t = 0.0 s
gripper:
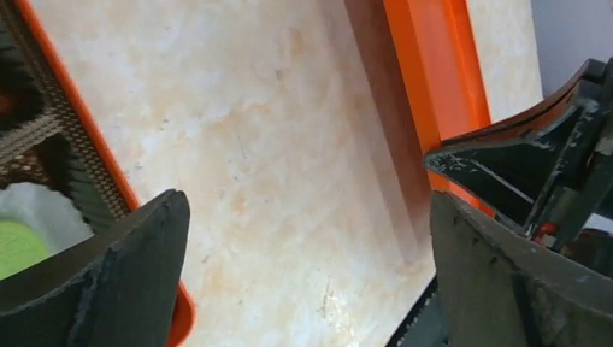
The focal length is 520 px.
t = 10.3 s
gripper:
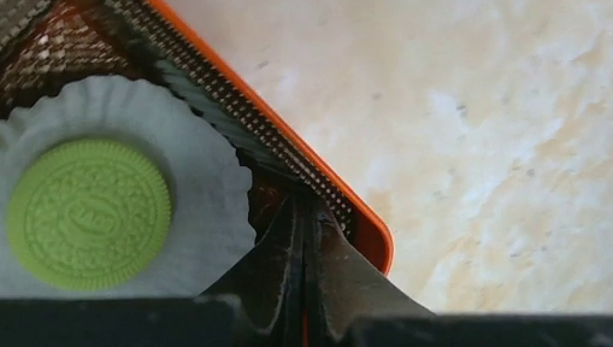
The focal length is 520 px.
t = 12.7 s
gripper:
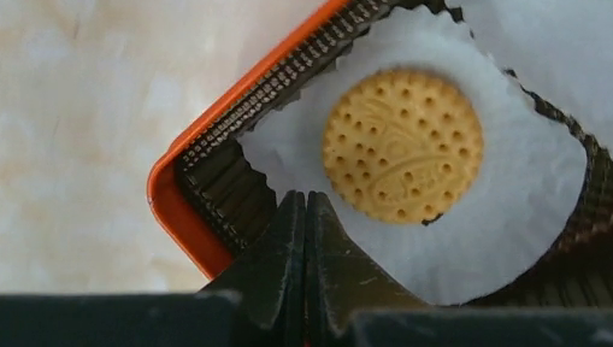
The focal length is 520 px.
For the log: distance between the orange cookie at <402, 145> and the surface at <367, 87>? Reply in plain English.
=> Going straight from the orange cookie at <402, 145> to the surface at <367, 87> covers 2.1 cm.
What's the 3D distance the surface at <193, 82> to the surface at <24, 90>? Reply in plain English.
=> From the surface at <193, 82> to the surface at <24, 90> it is 7.2 cm.
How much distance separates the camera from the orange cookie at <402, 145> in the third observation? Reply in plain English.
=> The image puts the orange cookie at <402, 145> in the third observation at a depth of 16.1 cm.
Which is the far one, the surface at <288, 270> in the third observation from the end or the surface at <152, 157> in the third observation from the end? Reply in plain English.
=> In terms of distance to the camera, between the surface at <288, 270> in the third observation from the end and the surface at <152, 157> in the third observation from the end the larger belongs to the surface at <288, 270> in the third observation from the end.
